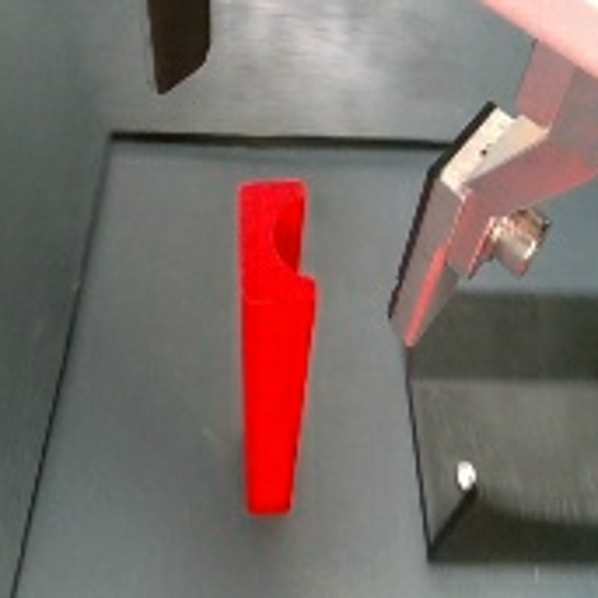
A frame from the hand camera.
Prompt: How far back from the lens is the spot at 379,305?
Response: 356 millimeters

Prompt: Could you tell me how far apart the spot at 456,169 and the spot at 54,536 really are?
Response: 254 millimeters

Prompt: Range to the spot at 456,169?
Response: 113 millimeters

